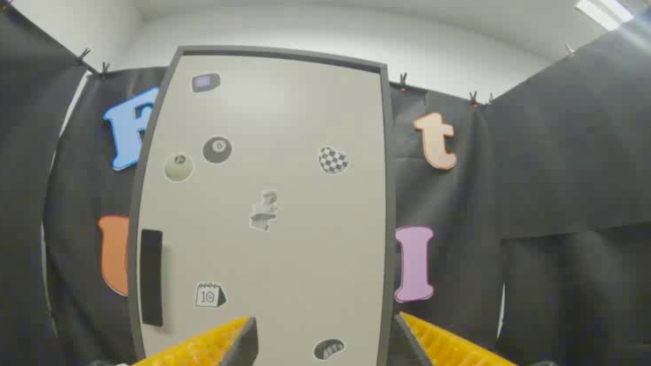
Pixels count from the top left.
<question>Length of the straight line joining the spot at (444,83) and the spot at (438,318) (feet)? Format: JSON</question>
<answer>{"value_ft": 4.8}</answer>
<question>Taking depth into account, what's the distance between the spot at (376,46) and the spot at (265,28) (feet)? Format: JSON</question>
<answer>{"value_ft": 2.3}</answer>
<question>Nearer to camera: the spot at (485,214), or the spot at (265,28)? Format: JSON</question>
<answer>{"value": "spot at (485,214)"}</answer>
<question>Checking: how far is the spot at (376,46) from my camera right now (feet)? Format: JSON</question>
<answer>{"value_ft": 5.1}</answer>
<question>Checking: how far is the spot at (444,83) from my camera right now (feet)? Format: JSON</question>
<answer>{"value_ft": 4.9}</answer>
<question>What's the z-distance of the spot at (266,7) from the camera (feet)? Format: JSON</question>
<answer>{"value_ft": 5.3}</answer>
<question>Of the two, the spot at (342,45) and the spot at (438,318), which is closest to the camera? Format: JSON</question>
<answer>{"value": "spot at (438,318)"}</answer>
